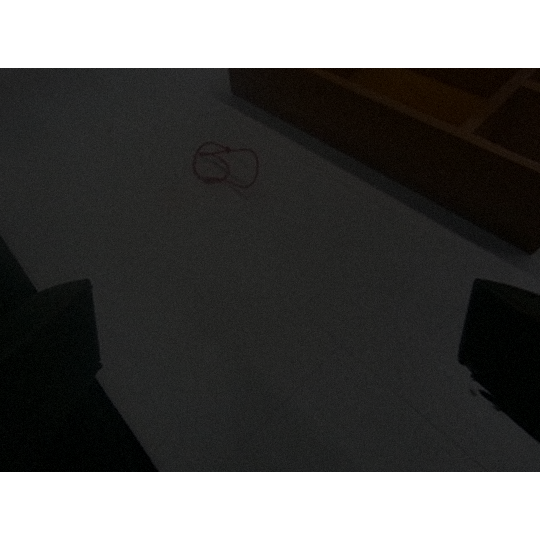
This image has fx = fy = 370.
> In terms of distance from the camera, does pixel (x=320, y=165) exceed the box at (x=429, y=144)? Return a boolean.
True
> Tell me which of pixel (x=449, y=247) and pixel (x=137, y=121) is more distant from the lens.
Pixel (x=137, y=121).
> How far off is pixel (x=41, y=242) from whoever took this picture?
25.0 cm.
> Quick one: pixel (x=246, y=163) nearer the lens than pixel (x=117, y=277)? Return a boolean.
False
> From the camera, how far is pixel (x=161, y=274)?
23.1 cm.
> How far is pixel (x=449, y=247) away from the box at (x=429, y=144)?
6.3 cm.
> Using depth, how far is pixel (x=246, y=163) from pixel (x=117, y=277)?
12.8 cm.
